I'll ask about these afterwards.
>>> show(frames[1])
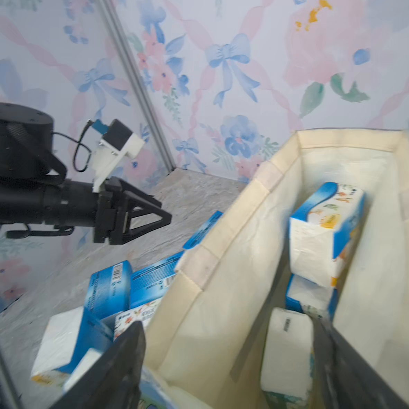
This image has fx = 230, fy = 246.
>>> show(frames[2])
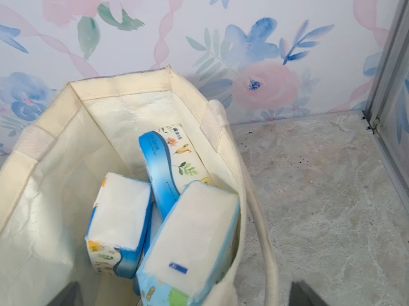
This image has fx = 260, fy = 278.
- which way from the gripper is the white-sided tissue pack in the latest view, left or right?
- left
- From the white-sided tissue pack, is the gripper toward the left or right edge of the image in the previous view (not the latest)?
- left
